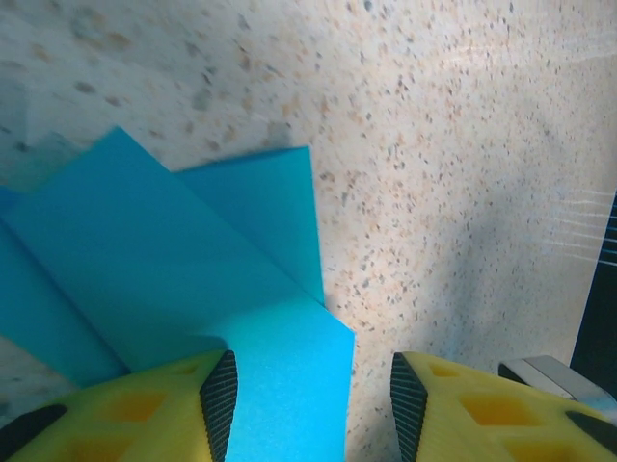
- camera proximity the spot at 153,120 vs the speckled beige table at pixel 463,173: the spot at 153,120
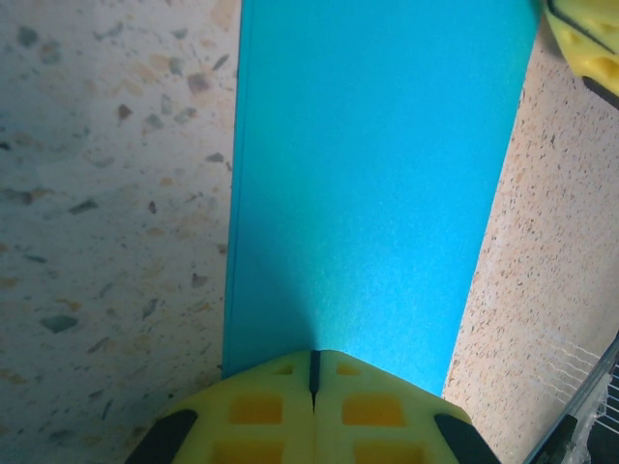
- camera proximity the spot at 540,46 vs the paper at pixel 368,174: the paper at pixel 368,174
